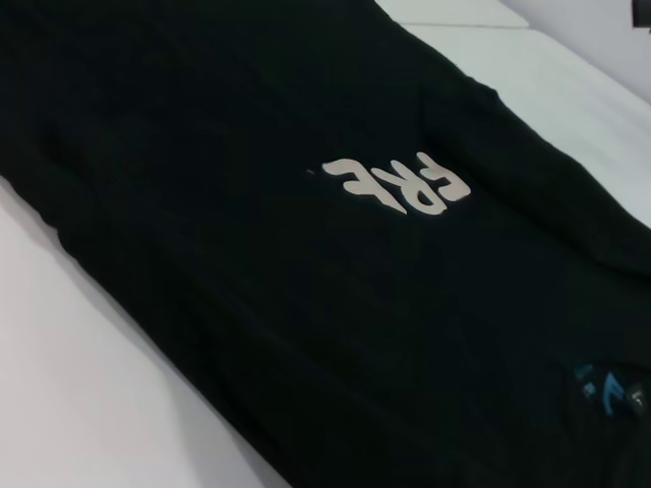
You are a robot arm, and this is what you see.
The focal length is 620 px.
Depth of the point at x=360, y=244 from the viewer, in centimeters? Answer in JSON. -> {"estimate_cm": 33.3}
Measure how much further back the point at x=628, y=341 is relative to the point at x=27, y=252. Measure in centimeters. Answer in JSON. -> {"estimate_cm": 12.5}
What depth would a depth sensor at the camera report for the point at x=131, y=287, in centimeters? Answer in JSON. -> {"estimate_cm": 24.7}
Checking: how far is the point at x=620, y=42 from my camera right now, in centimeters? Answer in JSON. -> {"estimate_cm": 84.1}
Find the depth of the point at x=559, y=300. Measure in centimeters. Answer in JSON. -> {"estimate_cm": 37.5}
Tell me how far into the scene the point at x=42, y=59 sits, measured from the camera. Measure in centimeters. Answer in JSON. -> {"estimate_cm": 33.9}
